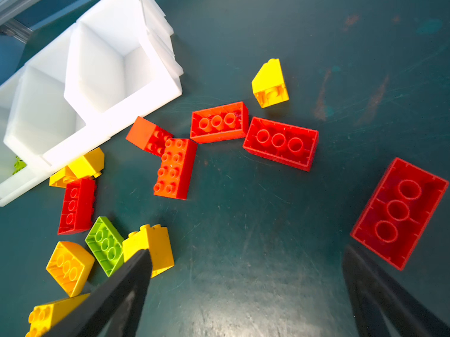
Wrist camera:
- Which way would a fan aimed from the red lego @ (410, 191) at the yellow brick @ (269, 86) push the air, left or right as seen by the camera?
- left
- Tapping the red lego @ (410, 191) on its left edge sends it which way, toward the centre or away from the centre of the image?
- away from the centre
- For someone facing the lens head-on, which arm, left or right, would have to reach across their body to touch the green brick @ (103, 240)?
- left
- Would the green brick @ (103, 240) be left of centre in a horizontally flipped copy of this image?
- no
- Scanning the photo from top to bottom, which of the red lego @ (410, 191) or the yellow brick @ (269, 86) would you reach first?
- the yellow brick
